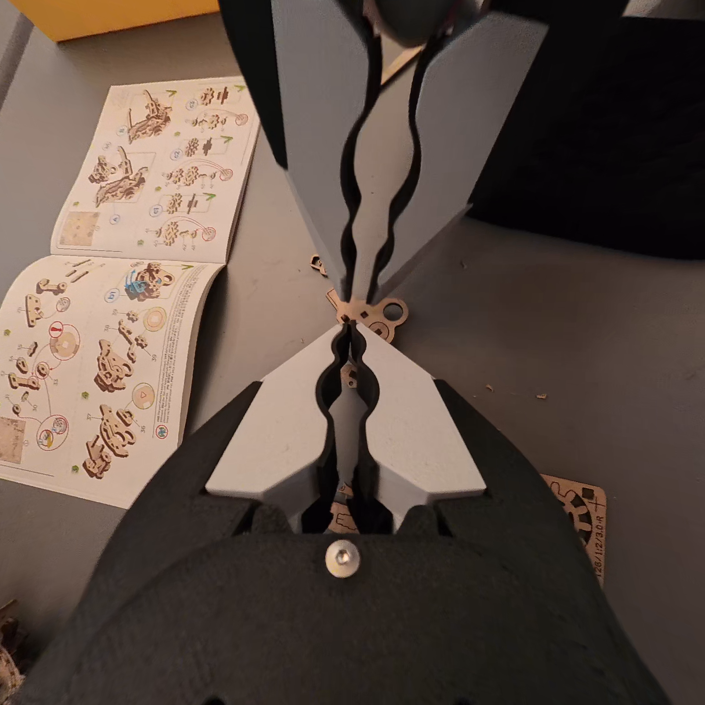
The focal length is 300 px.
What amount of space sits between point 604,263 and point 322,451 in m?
0.175

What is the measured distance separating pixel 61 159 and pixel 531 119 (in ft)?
1.098

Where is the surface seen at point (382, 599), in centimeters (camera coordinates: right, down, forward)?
(0.5, 3.8, 4.5)

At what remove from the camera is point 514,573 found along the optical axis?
48mm

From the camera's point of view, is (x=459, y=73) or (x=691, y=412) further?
(x=691, y=412)

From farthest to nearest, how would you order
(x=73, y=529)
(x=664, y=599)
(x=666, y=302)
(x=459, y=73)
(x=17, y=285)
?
(x=17, y=285) > (x=73, y=529) > (x=666, y=302) > (x=664, y=599) > (x=459, y=73)

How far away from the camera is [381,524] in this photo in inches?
5.61

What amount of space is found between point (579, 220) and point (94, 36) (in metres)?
0.420

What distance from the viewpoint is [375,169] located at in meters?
0.189

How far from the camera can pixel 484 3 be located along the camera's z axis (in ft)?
0.227

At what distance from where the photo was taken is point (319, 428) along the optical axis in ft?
0.260

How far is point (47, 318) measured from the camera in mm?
185

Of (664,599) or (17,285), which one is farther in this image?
(17,285)

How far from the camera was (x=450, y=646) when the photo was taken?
4.1 cm

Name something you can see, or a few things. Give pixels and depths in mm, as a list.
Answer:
- desk (534,343): 151 mm

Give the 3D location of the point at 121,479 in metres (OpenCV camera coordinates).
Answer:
(-0.132, 0.072, 0.168)

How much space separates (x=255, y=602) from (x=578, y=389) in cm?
15.9

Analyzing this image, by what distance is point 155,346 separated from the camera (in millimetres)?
170
